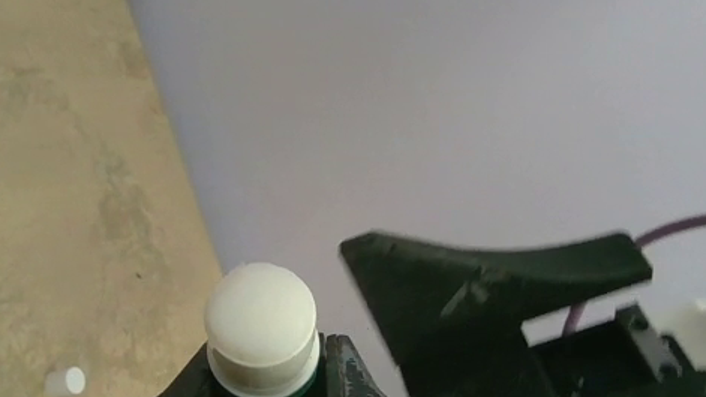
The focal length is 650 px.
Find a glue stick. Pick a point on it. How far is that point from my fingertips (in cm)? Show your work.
Where the fingertips would meet: at (282, 345), depth ≈ 14.8 cm
Glue stick: at (261, 307), depth ≈ 10.3 cm
Forward = object depth - fingertip depth = 10.3 - 14.8 = -4.5 cm
Right of the fingertips ≈ -0.1 cm
Down from the fingertips ≈ -1.3 cm
Distance = sqrt(forward^2 + right^2 + down^2) = sqrt((-4.5)^2 + (-0.1)^2 + (-1.3)^2) = 4.7 cm
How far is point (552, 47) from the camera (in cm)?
65.4
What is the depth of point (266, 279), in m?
0.105
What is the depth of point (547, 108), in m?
0.667
